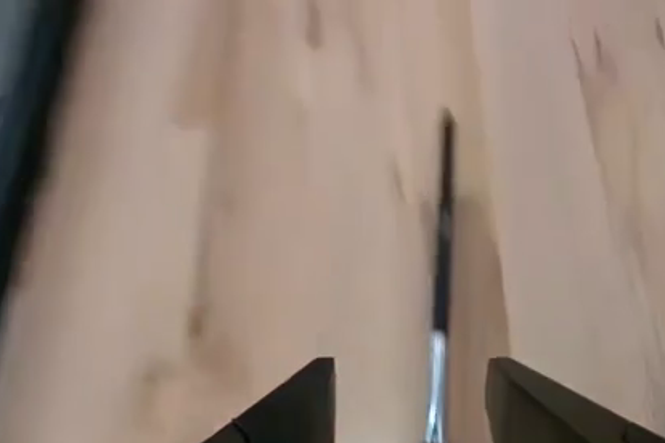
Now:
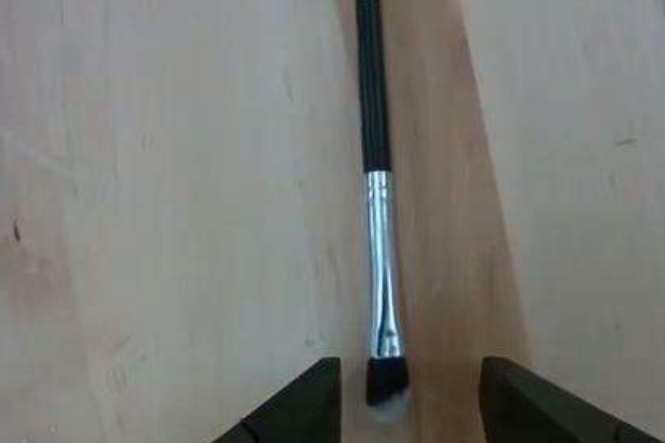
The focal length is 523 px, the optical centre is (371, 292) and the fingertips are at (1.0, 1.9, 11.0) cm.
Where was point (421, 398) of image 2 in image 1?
out of view
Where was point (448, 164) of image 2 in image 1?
[482, 336]
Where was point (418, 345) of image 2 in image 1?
out of view
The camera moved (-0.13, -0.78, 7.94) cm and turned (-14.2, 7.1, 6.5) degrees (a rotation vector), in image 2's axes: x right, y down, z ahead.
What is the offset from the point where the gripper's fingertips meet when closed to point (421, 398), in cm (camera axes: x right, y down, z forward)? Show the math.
In image 1: out of view, so can't triangulate
Depth by eye ≈ 10.9 cm
Right of the camera = (x − centre x) × depth ÷ focal length = (421 − 371) × 10.9 ÷ 523 = 1.0 cm
Down from the camera = (y − centre y) × depth ÷ focal length = (398 − 292) × 10.9 ÷ 523 = 2.2 cm
From the fingertips = (right, down, depth) − fingertips = (1.0, 2.2, 10.9) − (1.0, 1.9, 11.0) = (0.0, 0.3, -0.1) cm
If I closed now, would that point be between the fingertips? yes
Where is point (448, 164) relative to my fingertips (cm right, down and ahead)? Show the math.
In image 1: (482, 336)
Lens distortion: small
With the camera's turn undone = (482, 336) rotated by (14.2, -7.1, -6.5) degrees = (413, 197)
Parallax in x = 413 − 448 = -35 px
Pixels from centre = 413 − 371 = 42 px
Depth = (focal length × move right − pixels from centre × move ahead) ÷ parallax = (523 × (-0.13) − 42 × 7.94) ÷ (-35) = (-67.99 − 333.48) ÷ (-35) = -401.47 ÷ (-35) = 11.5 cm
Right of the camera = (x − centre x) × depth ÷ focal length = (448 − 371) × 11.5 ÷ 523 = 1.7 cm
Down from the camera = (y − centre y) × depth ÷ focal length = (164 − 292) × 11.5 ÷ 523 = -2.8 cm
From the fingertips = (right, down, depth) − fingertips = (1.7, -2.8, 11.5) − (1.0, 1.9, 11.0) = (0.7, -4.7, 0.5) cm
If I closed now, would that point be between the fingertips? no
